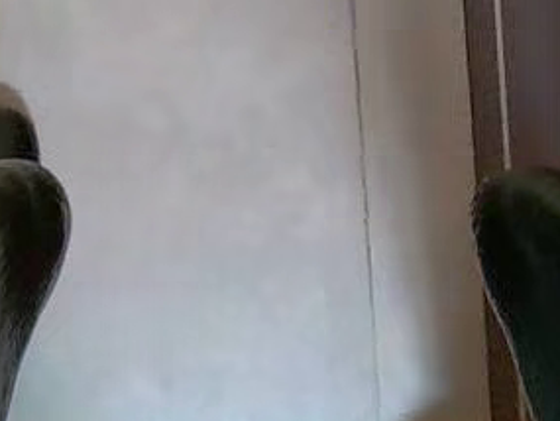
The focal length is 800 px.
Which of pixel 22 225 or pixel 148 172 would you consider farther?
pixel 148 172

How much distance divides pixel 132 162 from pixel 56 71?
95 millimetres

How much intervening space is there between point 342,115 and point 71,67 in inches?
8.88

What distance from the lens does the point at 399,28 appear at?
0.66 m

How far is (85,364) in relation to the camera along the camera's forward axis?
66.1 centimetres

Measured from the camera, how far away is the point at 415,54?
66.4cm

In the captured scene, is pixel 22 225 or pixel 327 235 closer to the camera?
pixel 22 225

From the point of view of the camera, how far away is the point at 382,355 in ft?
2.31

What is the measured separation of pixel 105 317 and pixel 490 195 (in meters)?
0.59

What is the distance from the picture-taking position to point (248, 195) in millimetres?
661

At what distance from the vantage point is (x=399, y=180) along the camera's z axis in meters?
0.68

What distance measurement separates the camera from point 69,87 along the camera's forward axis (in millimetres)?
617

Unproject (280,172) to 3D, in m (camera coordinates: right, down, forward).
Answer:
(0.000, -0.032, 0.661)

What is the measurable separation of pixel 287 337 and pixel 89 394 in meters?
0.17

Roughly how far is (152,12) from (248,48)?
0.08 metres

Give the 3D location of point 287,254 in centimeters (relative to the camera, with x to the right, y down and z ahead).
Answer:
(0.6, 3.6, 67.5)

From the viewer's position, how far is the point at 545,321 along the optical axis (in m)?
0.09

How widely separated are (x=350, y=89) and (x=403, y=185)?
0.09 meters

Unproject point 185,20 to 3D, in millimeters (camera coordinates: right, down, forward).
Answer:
(-76, -153, 626)

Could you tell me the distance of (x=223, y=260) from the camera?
66.7 cm

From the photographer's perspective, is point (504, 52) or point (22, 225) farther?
point (504, 52)
